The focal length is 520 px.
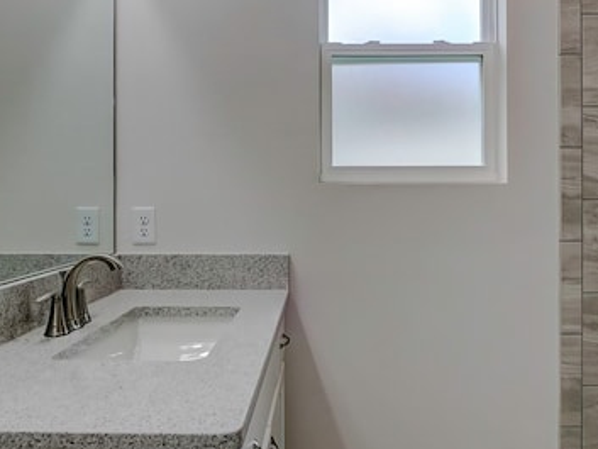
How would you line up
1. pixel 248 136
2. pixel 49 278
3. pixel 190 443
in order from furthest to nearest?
pixel 248 136
pixel 49 278
pixel 190 443

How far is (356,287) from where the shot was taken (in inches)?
69.4

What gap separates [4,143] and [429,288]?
1310mm

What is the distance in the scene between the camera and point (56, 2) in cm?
150

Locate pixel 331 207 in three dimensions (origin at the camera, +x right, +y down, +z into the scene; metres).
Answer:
(0.11, -0.06, 1.74)

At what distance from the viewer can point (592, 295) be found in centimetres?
170

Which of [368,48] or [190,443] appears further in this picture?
[368,48]

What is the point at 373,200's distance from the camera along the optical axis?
5.67ft

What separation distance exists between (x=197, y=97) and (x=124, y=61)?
10.8 inches

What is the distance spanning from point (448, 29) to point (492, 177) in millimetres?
549

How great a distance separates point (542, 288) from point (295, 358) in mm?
871

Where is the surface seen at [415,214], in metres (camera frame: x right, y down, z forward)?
(0.40, -0.04, 1.73)

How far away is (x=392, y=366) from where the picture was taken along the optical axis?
5.81 feet

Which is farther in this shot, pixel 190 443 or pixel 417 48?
pixel 417 48

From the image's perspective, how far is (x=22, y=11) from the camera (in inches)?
53.7

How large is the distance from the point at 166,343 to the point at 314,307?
0.49m

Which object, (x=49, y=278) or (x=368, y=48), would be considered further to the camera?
(x=368, y=48)

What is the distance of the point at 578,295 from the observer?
1704mm

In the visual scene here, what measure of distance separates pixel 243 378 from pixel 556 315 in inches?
48.3

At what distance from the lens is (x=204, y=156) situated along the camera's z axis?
5.79 feet

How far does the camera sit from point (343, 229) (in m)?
1.75

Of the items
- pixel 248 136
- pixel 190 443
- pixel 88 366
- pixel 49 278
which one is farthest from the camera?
pixel 248 136

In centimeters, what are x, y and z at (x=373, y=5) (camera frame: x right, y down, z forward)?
(27, -79, 179)
